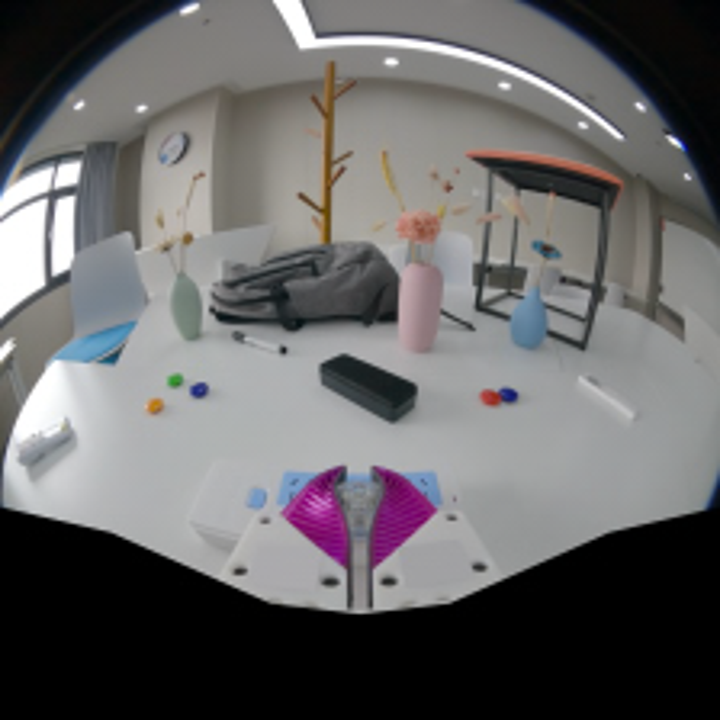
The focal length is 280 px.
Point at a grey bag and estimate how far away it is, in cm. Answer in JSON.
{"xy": [355, 281], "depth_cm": 58.9}
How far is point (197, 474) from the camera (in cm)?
23.5
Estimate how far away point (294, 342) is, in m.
0.54
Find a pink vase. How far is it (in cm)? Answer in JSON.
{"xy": [422, 287], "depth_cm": 45.1}
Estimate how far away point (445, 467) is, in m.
0.22
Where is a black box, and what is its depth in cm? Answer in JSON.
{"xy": [377, 390], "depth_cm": 33.5}
